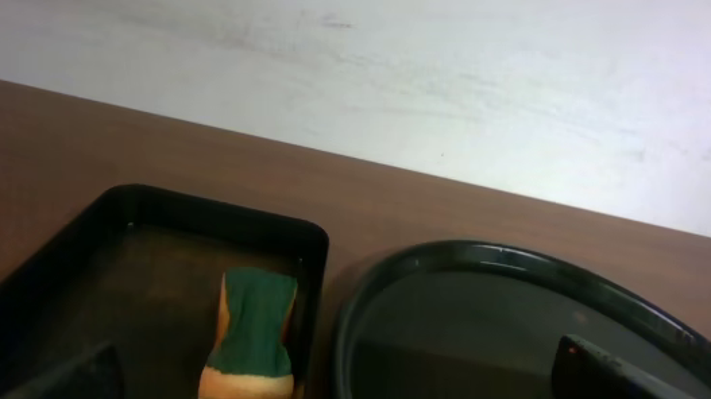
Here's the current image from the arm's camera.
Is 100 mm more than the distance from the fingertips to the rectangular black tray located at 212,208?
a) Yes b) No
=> b)
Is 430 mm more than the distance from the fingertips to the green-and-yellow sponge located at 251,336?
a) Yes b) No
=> a)
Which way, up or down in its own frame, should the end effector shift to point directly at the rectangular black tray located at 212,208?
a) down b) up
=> a)
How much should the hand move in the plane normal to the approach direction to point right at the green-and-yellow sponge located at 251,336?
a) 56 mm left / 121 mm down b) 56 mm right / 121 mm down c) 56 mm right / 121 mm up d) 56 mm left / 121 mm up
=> a)
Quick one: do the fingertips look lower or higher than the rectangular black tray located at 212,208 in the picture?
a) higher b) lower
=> b)
